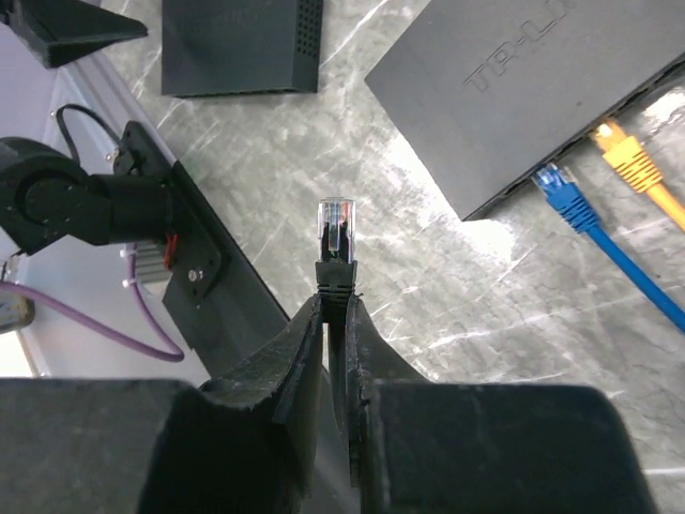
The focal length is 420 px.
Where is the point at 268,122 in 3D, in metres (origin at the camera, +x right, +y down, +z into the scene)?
(-0.063, -0.101, 0.321)

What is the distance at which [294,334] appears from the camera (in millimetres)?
105

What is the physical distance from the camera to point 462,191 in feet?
0.685

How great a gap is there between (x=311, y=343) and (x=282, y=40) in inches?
9.29

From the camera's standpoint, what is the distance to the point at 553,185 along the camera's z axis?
19.1 cm

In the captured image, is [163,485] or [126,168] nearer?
[163,485]

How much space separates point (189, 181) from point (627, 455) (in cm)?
40.3

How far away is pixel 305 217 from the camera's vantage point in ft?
1.011

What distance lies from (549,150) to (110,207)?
0.319m

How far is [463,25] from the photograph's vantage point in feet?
0.653

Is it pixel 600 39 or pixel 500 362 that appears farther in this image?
pixel 500 362

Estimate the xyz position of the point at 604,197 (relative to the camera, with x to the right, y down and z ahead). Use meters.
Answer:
(0.118, -0.027, 0.194)

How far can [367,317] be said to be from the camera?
0.120 metres

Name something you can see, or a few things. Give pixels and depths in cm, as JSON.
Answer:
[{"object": "black rail", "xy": [248, 304], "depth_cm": 35.3}, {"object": "blue plug", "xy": [563, 189], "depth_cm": 18.9}, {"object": "large black switch", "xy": [514, 86], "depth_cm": 18.9}, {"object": "yellow plug", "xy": [625, 150], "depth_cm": 17.4}]

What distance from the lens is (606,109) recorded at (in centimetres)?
16.9

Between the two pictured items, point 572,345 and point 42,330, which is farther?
point 42,330

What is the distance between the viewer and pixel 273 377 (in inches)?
3.10

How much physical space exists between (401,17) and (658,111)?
145 mm
